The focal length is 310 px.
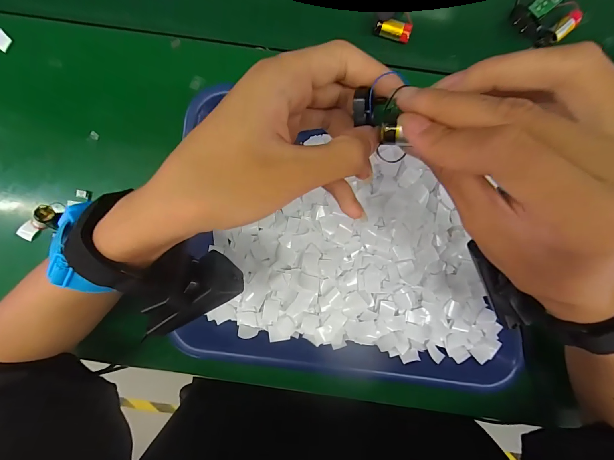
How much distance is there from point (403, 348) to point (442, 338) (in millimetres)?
41

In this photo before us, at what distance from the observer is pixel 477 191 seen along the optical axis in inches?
5.83

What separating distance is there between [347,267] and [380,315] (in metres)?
0.06

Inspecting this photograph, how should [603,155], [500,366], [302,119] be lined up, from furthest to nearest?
[500,366] → [302,119] → [603,155]

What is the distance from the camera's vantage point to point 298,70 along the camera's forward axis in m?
0.14

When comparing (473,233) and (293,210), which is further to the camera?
(293,210)

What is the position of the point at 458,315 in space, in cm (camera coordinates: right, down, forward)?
(15.1, 8.6, 30.7)

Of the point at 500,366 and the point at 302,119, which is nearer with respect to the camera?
the point at 302,119

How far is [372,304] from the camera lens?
304mm

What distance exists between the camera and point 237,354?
0.29 m

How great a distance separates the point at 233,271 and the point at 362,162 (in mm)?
117

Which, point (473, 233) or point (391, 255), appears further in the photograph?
point (391, 255)

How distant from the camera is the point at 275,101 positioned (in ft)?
0.44

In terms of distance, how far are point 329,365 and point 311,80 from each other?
25.3 centimetres

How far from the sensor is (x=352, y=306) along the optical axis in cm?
29.9

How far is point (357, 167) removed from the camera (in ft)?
0.48

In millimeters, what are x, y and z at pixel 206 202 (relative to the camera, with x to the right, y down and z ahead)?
(-45, -12, 136)

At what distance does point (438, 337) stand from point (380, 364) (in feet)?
0.21

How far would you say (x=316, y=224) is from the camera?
0.989 feet

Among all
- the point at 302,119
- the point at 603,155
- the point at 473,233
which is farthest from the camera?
the point at 302,119

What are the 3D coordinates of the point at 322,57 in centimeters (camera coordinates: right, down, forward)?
(0.7, -8.1, 14.4)

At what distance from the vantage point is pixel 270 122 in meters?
0.14

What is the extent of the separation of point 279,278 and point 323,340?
74 mm
